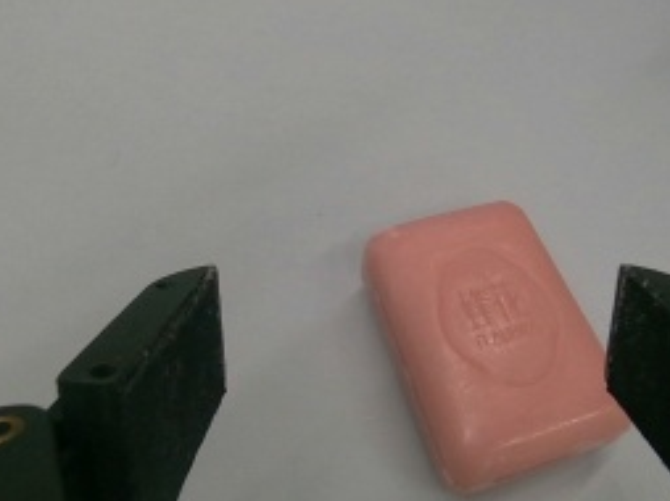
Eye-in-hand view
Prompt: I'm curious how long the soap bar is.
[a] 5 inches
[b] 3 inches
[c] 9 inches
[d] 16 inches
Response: b

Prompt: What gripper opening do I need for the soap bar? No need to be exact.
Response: 2 inches

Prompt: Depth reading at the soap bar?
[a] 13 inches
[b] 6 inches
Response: b

